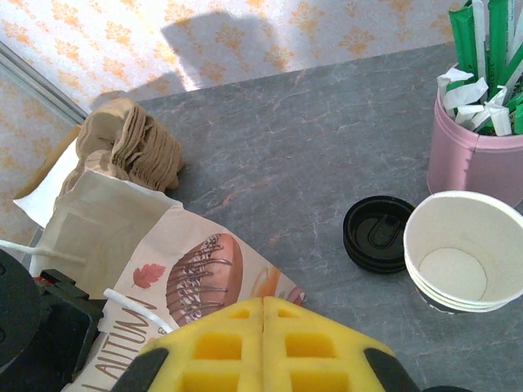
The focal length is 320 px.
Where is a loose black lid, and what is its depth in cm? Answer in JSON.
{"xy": [377, 233], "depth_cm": 38.0}
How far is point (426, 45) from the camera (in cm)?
52.7
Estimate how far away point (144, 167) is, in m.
0.48
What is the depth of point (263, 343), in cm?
6.5
